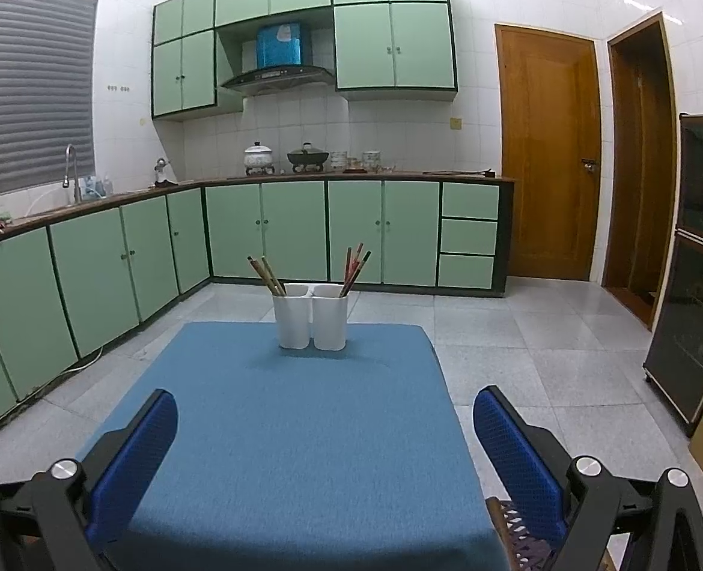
From the blue-clothed table at pixel (x=300, y=452), how far is the spot at pixel (x=604, y=108)?
Answer: 3.21m
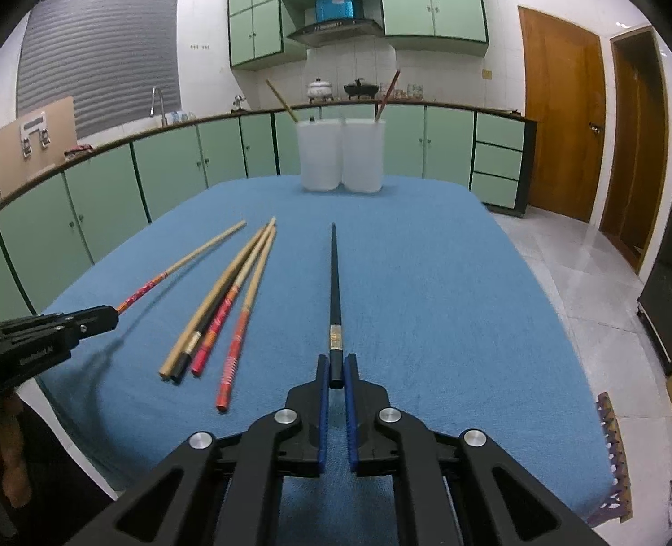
From the spot at pixel (x=221, y=141), how far is the black chopstick at pixel (x=334, y=291)?
Answer: 1.98m
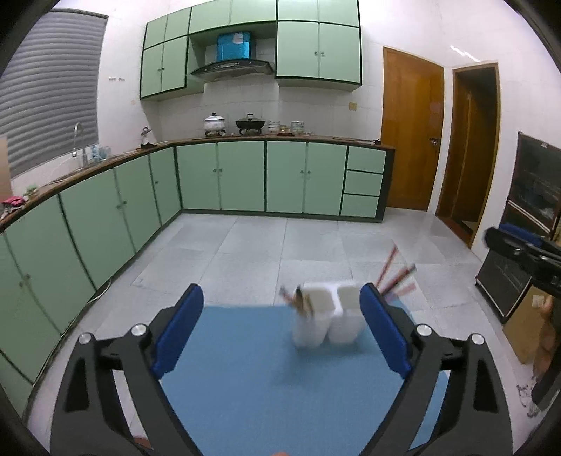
From the spot at pixel (x=272, y=374), how far is the holder at pixel (x=328, y=317)?
Answer: 0.16m
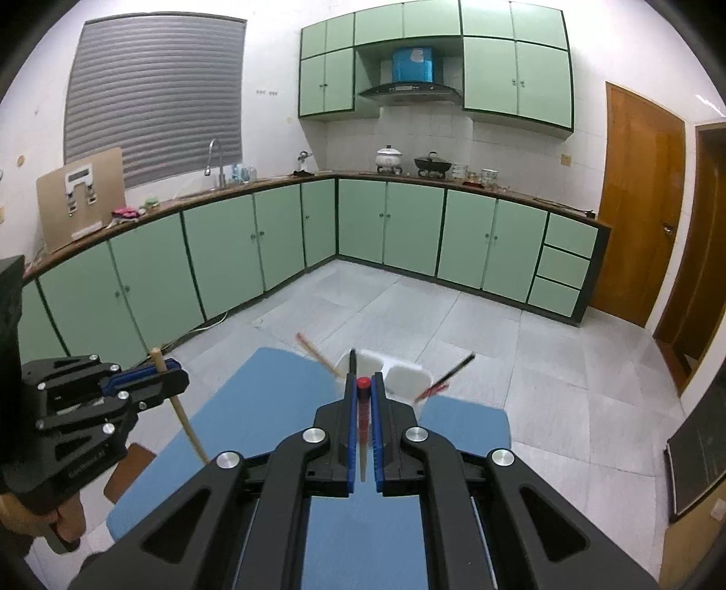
From the spot at pixel (x=513, y=327), how far is the spot at pixel (x=447, y=234)?
Answer: 0.81m
